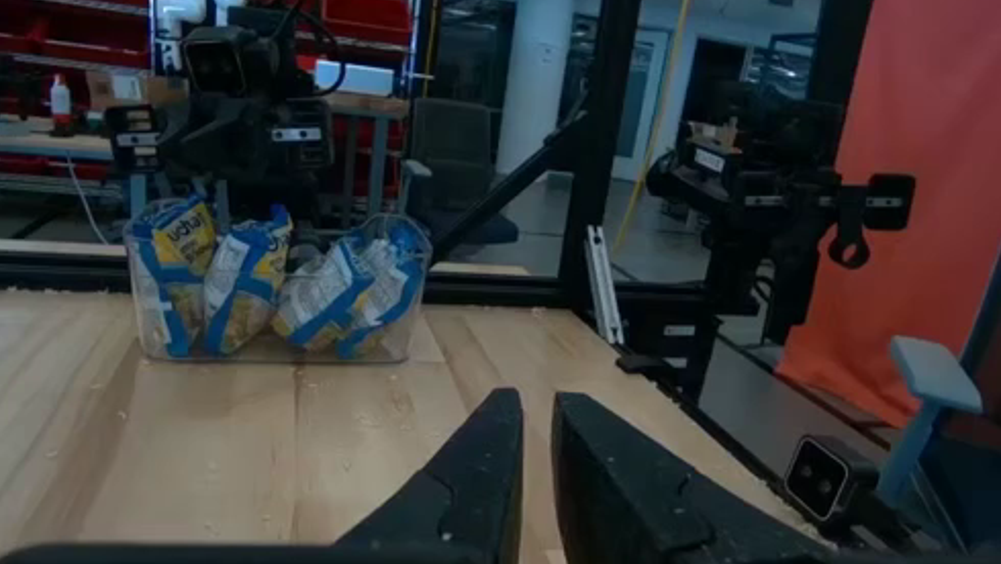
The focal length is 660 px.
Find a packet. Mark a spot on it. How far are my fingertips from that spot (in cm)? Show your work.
Where the fingertips would meet: pixel (548, 425), depth ≈ 11.0 cm
Packet: pixel (248, 268), depth ≈ 53.3 cm
Ahead = object depth − fingertip depth = 53.3 − 11.0 = 42.3 cm
Right of the fingertips ≈ -20.2 cm
Down from the fingertips ≈ -5.2 cm
Distance = √(ahead² + right² + down²) = √(42.3² + (-20.2)² + (-5.2)²) = 47.2 cm
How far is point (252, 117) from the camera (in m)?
0.52
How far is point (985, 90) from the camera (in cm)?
211.8
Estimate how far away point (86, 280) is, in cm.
68.6
